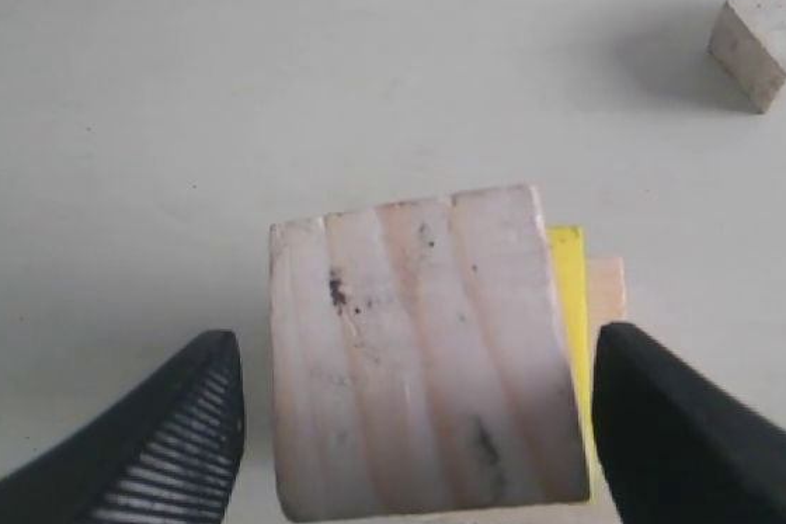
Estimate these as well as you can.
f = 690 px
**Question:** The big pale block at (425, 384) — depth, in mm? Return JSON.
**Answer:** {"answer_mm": 105}

